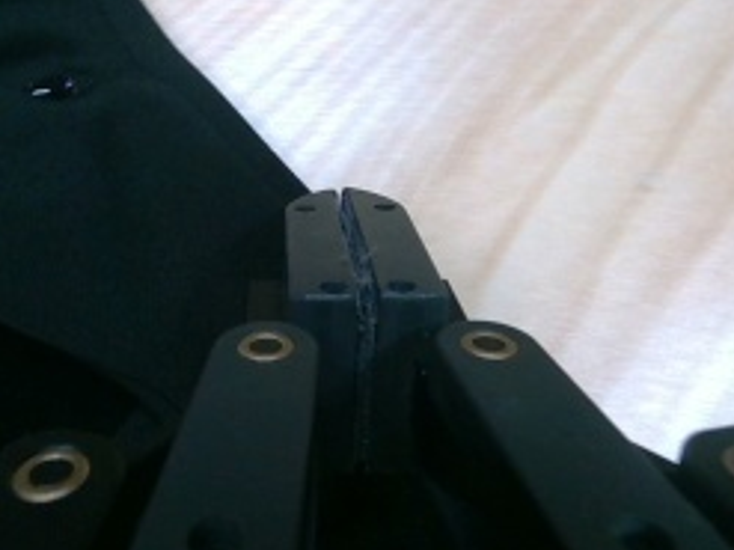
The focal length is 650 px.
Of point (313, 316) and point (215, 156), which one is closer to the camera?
point (313, 316)

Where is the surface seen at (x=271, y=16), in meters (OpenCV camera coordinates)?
(-0.020, -0.054, 0.131)

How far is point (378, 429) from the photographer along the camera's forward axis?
3.42 inches

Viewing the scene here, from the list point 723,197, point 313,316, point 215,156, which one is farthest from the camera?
point 723,197

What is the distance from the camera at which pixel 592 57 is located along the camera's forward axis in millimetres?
135

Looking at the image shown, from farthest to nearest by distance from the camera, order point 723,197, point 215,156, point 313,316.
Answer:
point 723,197 > point 215,156 > point 313,316

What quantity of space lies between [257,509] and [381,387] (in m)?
0.036

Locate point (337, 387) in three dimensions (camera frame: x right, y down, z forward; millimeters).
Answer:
(-4, 15, 86)

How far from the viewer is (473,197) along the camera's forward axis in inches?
4.87

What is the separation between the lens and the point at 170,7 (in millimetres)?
129

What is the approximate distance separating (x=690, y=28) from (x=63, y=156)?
0.127 m

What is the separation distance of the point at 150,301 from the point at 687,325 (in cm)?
9.3

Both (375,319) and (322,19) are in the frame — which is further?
(322,19)

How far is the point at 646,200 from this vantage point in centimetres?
12.7

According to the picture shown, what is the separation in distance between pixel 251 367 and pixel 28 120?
0.224 feet

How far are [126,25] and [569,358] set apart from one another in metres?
0.101

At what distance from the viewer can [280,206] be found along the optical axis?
10.7cm

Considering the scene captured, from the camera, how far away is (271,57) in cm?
12.8

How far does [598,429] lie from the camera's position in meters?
0.065

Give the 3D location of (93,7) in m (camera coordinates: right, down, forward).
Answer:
(-0.052, -0.051, 0.116)

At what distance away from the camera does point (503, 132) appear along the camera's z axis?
0.128 metres

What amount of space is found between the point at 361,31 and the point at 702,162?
0.071 metres
